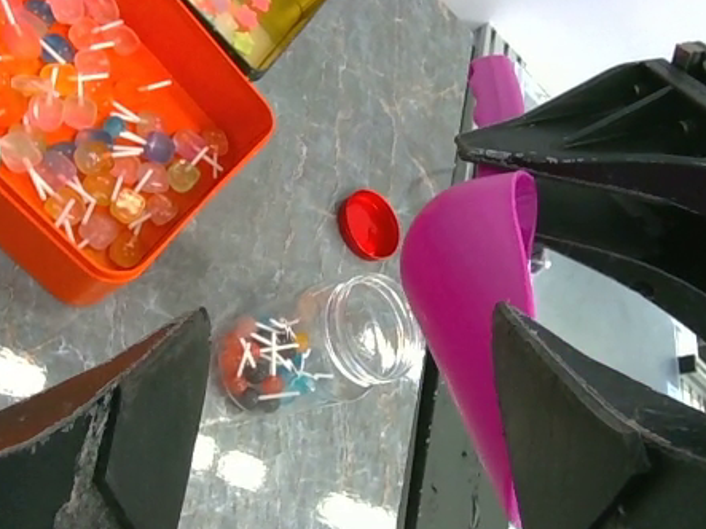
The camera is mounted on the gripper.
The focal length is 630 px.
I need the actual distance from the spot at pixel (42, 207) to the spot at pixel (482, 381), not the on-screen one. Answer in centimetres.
29.5 cm

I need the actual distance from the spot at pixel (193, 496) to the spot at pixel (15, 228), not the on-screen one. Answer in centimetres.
18.9 cm

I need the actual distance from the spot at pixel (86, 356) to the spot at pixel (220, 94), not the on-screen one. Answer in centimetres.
20.5 cm

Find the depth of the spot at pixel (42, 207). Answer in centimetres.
36.4 cm

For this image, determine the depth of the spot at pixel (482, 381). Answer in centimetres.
17.6 cm

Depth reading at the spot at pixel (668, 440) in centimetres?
7.2 cm

